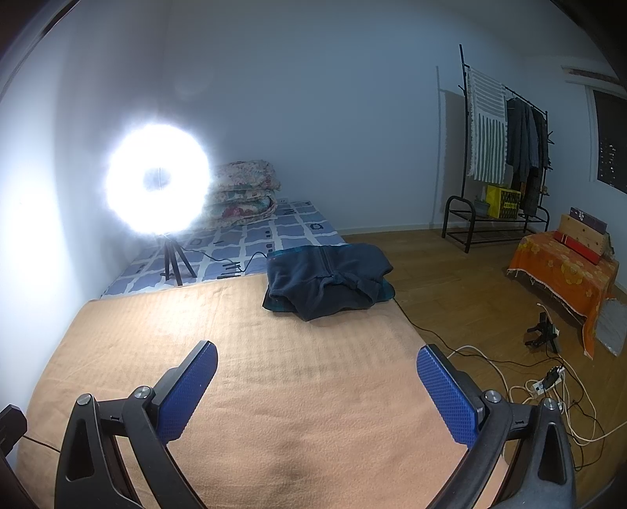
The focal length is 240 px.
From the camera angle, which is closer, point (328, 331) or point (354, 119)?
point (328, 331)

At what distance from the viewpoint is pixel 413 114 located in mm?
1570

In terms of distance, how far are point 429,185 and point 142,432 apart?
2.352m

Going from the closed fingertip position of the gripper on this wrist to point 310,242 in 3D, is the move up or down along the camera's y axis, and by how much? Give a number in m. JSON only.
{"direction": "up", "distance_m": 0.161}

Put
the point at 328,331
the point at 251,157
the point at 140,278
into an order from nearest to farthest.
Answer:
the point at 328,331, the point at 140,278, the point at 251,157

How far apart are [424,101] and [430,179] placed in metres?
0.725

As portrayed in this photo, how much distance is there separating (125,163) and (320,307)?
2.136 ft

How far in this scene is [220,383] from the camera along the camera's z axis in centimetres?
38.2

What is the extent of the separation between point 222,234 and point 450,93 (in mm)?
2242

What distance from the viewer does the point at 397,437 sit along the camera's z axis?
281 millimetres

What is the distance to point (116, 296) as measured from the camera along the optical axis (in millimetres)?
642

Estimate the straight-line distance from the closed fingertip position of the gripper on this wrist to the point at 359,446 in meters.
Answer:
0.269

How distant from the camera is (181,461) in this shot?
24.0cm

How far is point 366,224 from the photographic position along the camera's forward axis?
78.61 inches

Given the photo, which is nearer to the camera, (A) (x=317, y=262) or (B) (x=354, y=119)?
(A) (x=317, y=262)

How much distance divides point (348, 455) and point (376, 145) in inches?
76.56

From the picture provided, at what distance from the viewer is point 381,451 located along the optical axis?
26.6 centimetres

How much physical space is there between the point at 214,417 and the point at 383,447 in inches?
10.38

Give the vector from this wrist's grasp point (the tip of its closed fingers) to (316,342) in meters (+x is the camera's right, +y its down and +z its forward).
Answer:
(0.009, 0.101, 0.345)

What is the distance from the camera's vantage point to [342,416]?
12.92 inches

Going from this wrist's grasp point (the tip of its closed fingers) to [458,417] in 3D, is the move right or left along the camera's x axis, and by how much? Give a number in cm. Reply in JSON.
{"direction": "right", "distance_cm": 5.2}

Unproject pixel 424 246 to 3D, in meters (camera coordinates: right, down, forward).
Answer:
(0.863, -0.205, 1.711)

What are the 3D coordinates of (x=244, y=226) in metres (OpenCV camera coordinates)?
(-0.336, -0.239, 1.186)

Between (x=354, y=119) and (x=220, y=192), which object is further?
(x=354, y=119)

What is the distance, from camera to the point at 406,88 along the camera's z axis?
1437mm

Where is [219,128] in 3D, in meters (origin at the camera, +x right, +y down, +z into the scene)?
(-0.624, -0.983, 1.356)

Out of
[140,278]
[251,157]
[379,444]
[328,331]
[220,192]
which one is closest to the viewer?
[379,444]
